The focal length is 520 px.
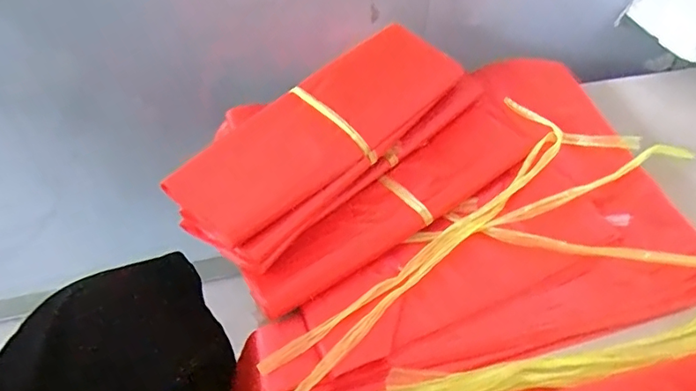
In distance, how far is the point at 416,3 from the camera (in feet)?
2.21

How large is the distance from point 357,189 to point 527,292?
20.1 cm

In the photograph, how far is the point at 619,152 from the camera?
0.61 metres

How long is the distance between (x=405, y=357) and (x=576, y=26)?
0.61 metres

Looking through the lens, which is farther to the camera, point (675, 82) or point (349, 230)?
point (675, 82)

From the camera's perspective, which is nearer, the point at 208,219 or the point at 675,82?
the point at 208,219

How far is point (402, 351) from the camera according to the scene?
18.84 inches

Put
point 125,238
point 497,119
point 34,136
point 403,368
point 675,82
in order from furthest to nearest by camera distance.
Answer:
point 125,238, point 34,136, point 675,82, point 497,119, point 403,368

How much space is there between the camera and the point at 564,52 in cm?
84.6

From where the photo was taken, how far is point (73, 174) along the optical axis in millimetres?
997

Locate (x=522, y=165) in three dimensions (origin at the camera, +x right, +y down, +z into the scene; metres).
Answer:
(0.204, -0.034, 0.611)

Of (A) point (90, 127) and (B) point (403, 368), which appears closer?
(B) point (403, 368)

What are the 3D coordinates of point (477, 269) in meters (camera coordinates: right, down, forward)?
(0.130, 0.075, 0.524)

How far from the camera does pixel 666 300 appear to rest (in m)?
0.52

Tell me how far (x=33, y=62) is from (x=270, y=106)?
16.63 inches

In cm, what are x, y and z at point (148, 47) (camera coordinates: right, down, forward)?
(-32.4, -24.1, 84.9)

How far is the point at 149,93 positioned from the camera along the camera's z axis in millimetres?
957

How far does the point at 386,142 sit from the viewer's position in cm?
58.8

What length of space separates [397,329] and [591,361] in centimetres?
18.2

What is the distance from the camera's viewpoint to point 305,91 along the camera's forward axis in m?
0.57

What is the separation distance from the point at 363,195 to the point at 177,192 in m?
0.19

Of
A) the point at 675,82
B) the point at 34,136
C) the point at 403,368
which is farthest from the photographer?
the point at 34,136

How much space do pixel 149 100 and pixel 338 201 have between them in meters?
0.58
